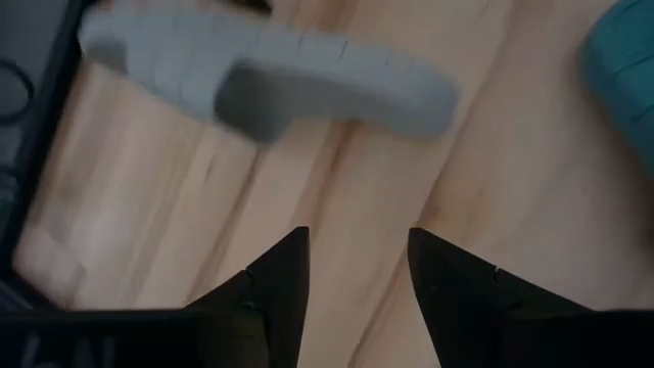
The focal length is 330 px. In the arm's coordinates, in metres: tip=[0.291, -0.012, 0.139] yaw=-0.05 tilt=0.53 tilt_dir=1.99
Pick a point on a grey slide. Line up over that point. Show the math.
Grey slide: at (250, 75)
Where the gripper would land: (394, 234)
Error right in the image ≈ -0.072 m
Error up in the image ≈ 0.095 m
Image right, in the arm's axes = (cos(yaw), sin(yaw)) = (cos(-0.05), sin(-0.05)) = (0.999, -0.050)
Image up, in the arm's axes = (-sin(yaw), cos(yaw)) = (0.050, 0.999)
Move = error right * image right + error up * image up = -0.072 * (0.999, -0.050) + 0.095 * (0.050, 0.999) = (-0.067, 0.099) m
New position = tip + move = (0.291, -0.012) + (-0.067, 0.099) = (0.224, 0.087) m
Distance to move = sqrt((-0.067)^2 + 0.099^2) = 0.120 m
Lined up to begin with (within 0.02 m)? 0.120 >= 0.02, so no
